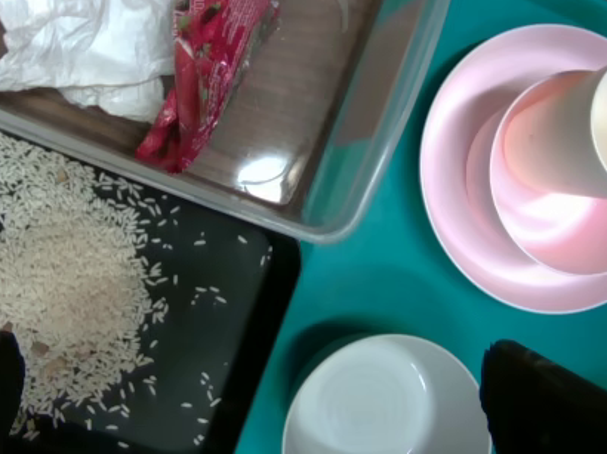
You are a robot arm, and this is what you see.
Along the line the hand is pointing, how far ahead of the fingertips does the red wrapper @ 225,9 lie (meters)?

0.206 m

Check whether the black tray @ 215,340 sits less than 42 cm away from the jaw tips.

Yes

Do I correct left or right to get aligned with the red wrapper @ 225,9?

Left

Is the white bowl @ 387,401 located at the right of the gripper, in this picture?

Yes

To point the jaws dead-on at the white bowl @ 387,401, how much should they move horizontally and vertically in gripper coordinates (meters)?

0.086 m right, then 0.187 m down

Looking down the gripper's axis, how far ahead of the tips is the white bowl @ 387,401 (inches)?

5.8 in

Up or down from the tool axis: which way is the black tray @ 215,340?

Down

